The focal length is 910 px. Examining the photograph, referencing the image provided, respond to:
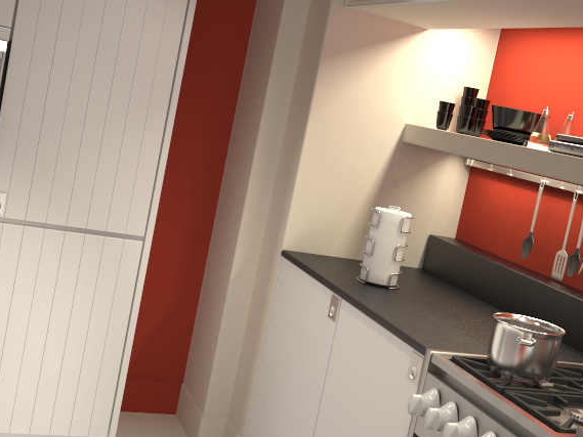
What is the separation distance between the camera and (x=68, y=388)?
12.1 feet

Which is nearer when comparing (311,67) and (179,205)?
(311,67)

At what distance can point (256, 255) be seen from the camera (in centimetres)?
417

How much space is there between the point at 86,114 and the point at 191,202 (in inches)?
41.4

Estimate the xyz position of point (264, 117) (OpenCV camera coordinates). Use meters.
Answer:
(-0.12, -0.45, 4.06)

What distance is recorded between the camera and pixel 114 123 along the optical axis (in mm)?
3552

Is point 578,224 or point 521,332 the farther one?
point 578,224

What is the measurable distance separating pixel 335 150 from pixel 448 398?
163 centimetres

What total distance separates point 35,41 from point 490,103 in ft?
6.45

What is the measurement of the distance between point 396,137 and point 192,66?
3.50 ft

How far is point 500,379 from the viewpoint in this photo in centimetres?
254

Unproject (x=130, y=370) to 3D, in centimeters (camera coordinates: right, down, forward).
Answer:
(-79, 75, 453)

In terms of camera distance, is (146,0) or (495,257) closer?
(146,0)

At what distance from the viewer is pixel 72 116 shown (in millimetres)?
3495

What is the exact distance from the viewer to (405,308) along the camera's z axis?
317 cm

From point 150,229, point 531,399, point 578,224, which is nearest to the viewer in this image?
point 531,399

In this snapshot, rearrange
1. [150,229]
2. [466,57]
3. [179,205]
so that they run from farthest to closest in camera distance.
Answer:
[179,205]
[466,57]
[150,229]

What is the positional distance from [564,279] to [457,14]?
1072 mm

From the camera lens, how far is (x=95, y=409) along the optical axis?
374 cm

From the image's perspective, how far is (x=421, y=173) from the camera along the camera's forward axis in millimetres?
4066

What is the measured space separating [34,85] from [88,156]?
33cm

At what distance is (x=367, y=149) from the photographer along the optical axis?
3957mm

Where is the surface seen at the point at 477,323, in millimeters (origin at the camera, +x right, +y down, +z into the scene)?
(650, 367, 3151)
